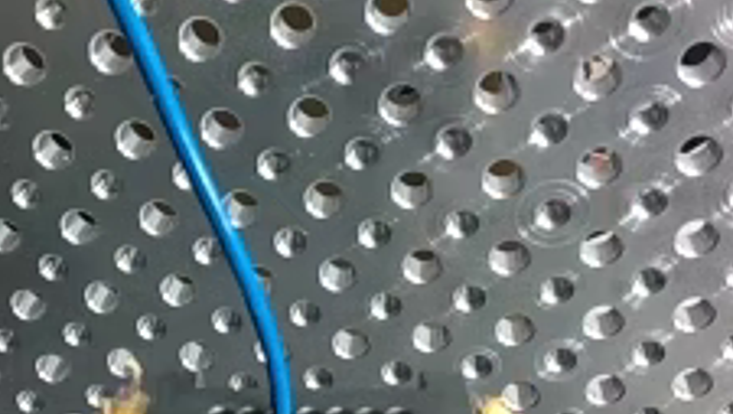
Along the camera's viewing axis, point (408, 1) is 205 mm out.
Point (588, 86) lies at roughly 212 mm from the camera.
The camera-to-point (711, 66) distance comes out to 211 mm.
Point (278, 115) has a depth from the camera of 217 mm.
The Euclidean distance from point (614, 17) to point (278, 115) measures 71 mm.
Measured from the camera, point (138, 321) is 244 mm away.
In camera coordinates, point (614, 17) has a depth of 205 mm.
